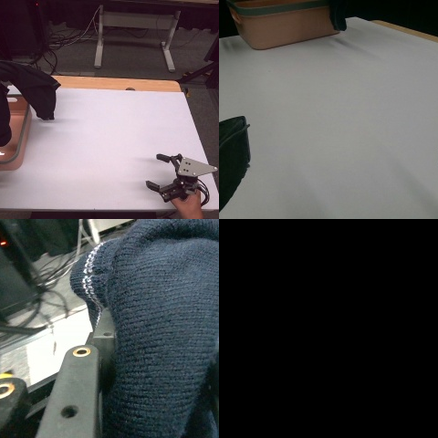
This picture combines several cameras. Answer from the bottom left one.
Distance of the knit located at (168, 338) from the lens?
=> 70 millimetres
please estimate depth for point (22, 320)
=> 1551 millimetres
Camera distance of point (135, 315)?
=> 74 millimetres
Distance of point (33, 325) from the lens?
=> 1500 millimetres
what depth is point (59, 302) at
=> 1623 millimetres
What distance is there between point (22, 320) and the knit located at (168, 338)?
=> 1622 millimetres
